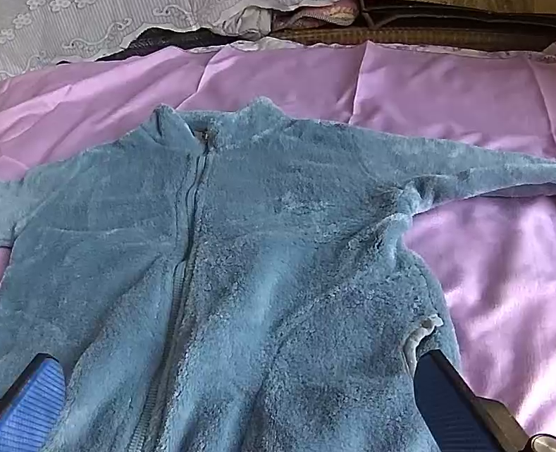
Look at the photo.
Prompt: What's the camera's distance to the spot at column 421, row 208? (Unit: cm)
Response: 34.2 cm.

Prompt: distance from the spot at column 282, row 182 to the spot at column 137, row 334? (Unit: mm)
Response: 194 mm.

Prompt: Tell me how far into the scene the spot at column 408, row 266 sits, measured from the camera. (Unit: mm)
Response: 287 mm.

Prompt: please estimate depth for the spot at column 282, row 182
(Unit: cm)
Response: 38.8 cm.

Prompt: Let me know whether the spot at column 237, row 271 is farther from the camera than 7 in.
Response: Yes.

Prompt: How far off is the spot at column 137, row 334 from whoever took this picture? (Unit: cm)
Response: 25.2 cm.

